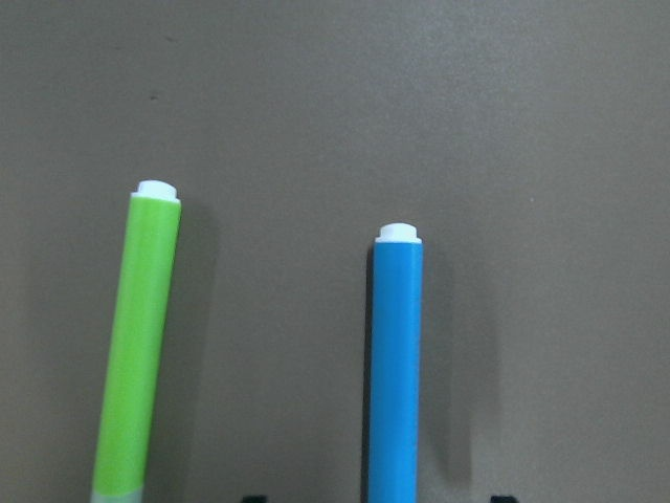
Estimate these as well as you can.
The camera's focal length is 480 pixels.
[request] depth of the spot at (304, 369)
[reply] Roughly 0.161 m
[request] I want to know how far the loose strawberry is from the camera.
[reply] Not in the image
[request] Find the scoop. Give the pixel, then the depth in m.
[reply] Not in frame
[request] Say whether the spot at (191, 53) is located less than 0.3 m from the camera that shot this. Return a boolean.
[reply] True
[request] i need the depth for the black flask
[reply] Not in frame
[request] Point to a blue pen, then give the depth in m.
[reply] (395, 367), 0.146 m
